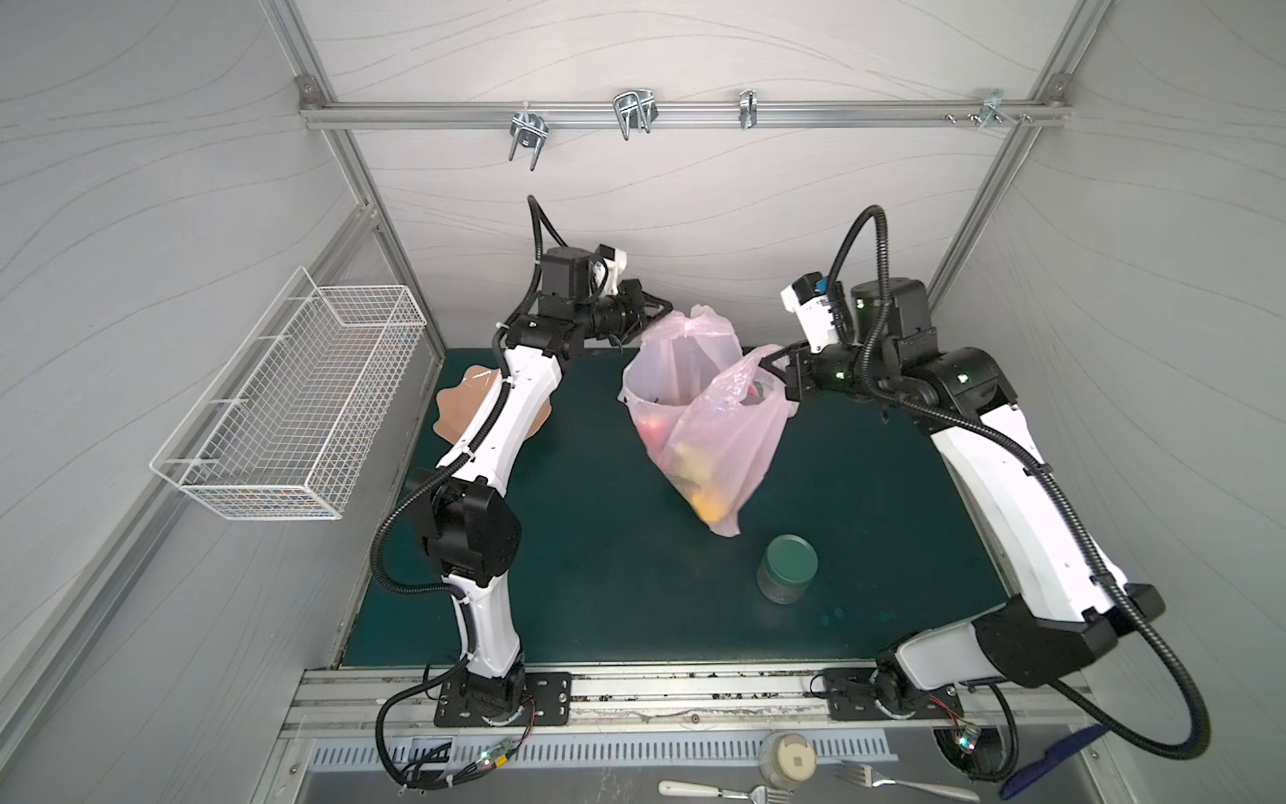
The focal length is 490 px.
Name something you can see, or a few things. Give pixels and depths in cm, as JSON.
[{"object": "metal crossbar rail", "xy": [966, 112], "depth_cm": 81.7}]
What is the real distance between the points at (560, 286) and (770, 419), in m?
0.34
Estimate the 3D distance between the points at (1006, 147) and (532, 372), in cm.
94.9
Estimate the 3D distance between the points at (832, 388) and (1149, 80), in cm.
63.0
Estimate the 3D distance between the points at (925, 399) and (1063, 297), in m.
0.58
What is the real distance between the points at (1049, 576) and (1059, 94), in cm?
82.5
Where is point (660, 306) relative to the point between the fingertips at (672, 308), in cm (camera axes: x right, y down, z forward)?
-2.1, -0.1, -1.0
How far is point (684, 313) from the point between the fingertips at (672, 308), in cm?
3.7
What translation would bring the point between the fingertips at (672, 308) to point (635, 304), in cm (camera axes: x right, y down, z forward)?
-5.7, 0.9, -8.3
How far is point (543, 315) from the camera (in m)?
0.65
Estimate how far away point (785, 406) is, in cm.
74.0
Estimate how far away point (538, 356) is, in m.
0.59
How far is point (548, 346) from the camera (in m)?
0.59
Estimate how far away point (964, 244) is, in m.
1.03
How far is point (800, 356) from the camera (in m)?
0.58
